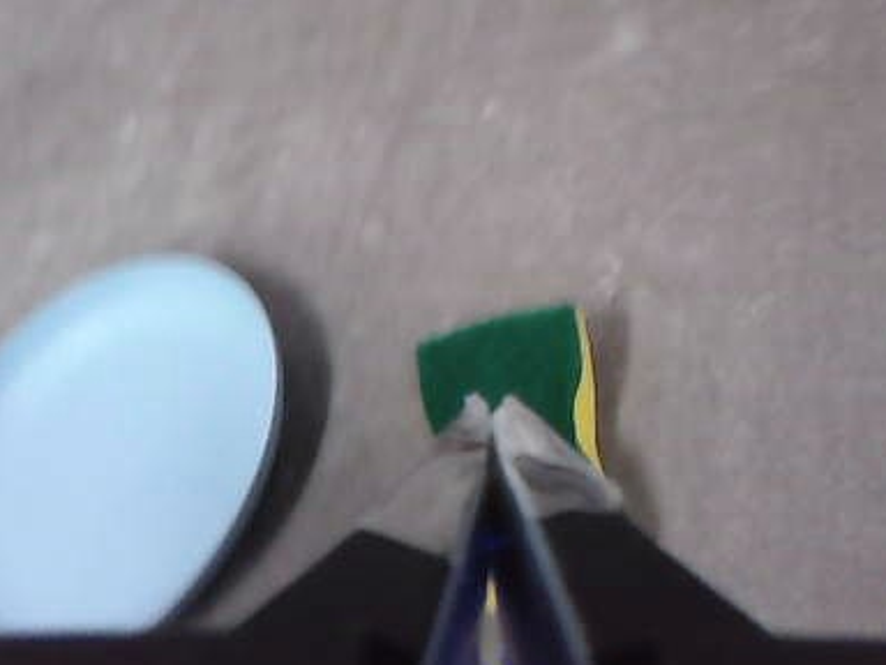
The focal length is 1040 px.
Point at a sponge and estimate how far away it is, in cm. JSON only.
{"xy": [534, 352], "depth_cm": 38.7}
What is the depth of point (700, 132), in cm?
45.6
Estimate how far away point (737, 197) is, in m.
0.429
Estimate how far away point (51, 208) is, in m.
0.625
